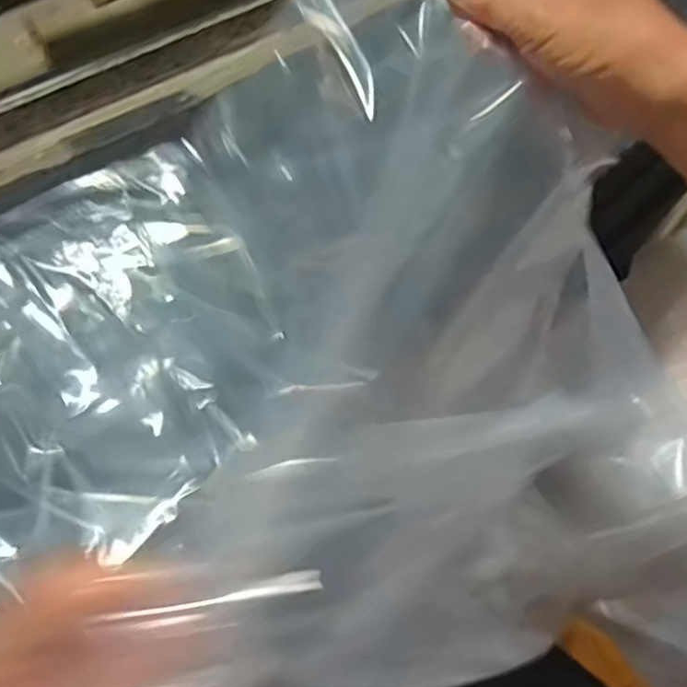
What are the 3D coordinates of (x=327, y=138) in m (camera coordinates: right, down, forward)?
(-0.010, -0.120, 0.405)

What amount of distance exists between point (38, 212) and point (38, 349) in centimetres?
9.6

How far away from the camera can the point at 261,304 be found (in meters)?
0.40

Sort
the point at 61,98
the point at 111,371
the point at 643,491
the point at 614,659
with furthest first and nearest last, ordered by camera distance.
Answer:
the point at 643,491
the point at 614,659
the point at 61,98
the point at 111,371

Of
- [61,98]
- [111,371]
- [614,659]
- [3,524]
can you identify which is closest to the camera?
[3,524]

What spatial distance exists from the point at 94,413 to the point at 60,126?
0.22 meters

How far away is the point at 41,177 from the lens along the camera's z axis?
44.7 centimetres

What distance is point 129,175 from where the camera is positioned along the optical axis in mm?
440

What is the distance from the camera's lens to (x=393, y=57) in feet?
1.26

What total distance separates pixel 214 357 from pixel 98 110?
0.22 m

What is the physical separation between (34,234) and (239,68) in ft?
0.63

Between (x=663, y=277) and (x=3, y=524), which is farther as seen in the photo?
(x=663, y=277)

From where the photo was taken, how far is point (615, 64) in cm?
31.8

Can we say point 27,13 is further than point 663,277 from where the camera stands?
No

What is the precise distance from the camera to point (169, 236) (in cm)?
42.1

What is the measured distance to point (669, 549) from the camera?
73.2 cm

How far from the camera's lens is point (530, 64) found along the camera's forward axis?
34.6 centimetres

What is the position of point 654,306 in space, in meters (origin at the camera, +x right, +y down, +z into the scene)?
(0.364, -0.042, 0.801)

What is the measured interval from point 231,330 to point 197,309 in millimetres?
27

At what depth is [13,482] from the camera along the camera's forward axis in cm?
35.1

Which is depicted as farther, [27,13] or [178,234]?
[27,13]

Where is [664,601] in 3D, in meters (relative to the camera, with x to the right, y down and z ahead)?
(0.353, 0.285, 0.728)

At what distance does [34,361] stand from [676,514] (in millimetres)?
672
